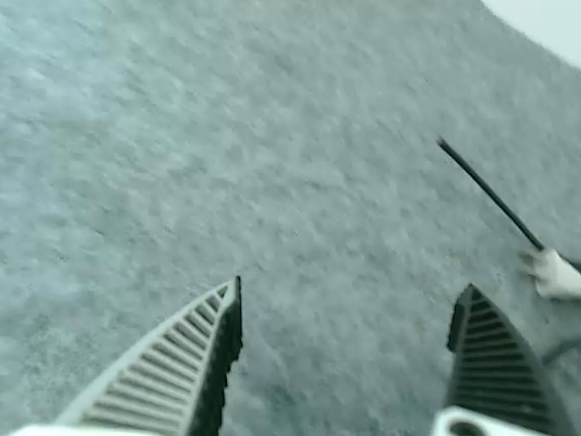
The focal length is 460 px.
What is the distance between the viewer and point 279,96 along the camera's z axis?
228mm

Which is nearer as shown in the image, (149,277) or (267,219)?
(149,277)

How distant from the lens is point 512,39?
292 mm

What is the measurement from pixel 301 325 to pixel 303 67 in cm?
13.4

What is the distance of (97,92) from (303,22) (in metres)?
0.119

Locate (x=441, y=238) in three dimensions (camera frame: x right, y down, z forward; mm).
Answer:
(70, 10, 217)

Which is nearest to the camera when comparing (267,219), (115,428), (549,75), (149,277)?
(115,428)

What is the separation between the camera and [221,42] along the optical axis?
0.233m

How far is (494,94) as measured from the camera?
10.52 inches

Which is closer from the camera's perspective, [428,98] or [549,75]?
[428,98]

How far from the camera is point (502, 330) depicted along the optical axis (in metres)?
0.105

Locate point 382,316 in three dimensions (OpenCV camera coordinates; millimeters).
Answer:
(38, 41, 193)

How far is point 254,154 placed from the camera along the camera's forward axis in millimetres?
209

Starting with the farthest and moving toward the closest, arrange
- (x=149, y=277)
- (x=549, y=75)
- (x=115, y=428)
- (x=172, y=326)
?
(x=549, y=75) → (x=149, y=277) → (x=172, y=326) → (x=115, y=428)

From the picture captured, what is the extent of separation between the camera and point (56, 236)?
17.0cm

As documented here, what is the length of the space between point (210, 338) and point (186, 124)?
5.07 inches

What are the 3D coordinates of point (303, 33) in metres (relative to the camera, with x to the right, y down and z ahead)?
(0.007, -0.101, 0.252)

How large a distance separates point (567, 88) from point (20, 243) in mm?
305

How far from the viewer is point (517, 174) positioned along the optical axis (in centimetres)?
24.6

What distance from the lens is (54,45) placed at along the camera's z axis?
0.205 m

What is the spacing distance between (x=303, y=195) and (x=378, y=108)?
7.0 centimetres

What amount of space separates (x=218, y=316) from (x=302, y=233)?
3.71 inches

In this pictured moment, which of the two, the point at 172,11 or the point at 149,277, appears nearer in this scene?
the point at 149,277
